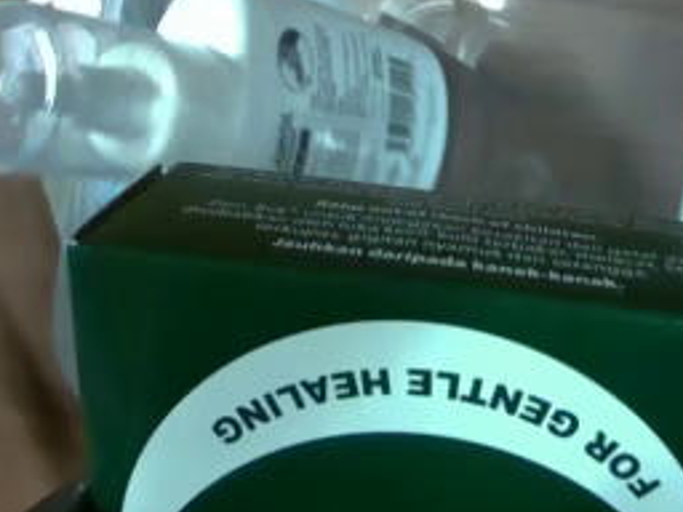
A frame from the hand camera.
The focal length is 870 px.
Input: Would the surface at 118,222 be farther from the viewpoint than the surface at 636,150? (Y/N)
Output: N
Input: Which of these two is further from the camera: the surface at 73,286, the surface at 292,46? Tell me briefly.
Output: I think the surface at 292,46.
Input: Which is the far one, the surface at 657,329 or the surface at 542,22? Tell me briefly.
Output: Looks like the surface at 542,22.
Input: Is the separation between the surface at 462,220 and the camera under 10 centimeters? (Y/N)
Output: Y
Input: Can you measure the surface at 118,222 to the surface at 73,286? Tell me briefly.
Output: My estimate is 0.7 centimeters.
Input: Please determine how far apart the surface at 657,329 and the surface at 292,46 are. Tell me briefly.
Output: The distance is about 13.9 centimeters.
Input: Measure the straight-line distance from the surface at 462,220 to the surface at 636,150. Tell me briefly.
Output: Around 16.9 centimeters.
